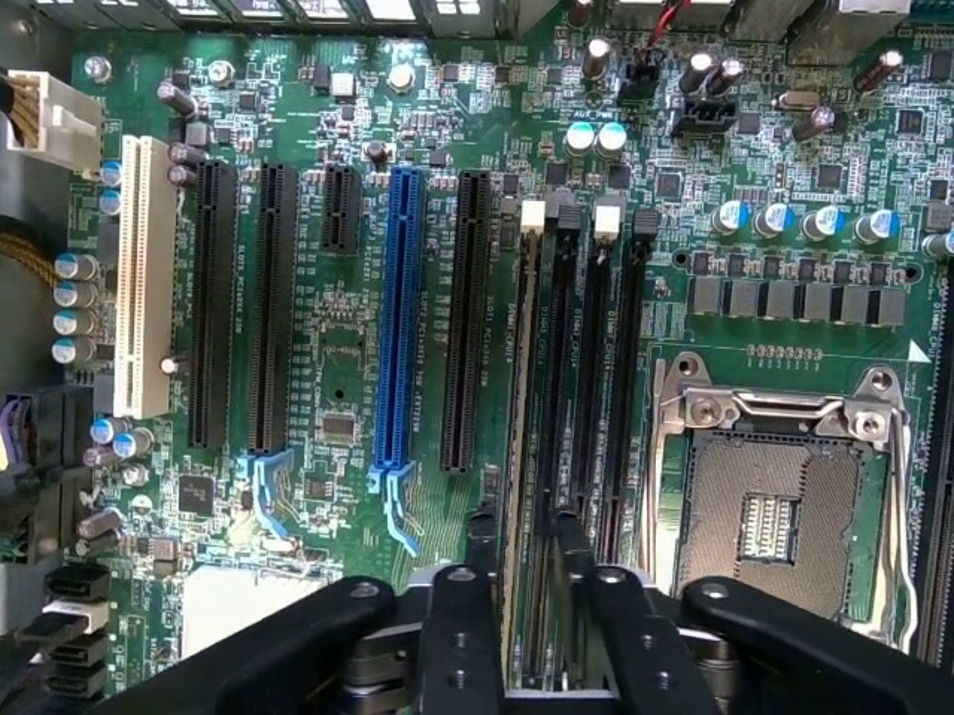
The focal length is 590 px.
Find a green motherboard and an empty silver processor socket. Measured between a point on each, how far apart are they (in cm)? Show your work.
Green motherboard: at (336, 319), depth ≈ 18.7 cm
Empty silver processor socket: at (775, 499), depth ≈ 17.6 cm
Gap across the image ≈ 14.6 cm
Depth gap = 18.7 − 17.6 = 1.1 cm
Straight-line distance = √(gap across the image² + depth gap²) = √(14.6² + 1.1²) = 14.6 cm
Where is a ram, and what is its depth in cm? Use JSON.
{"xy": [525, 388], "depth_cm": 17.9}
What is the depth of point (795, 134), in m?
0.171
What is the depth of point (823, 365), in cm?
17.3
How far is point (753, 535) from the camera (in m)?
0.177
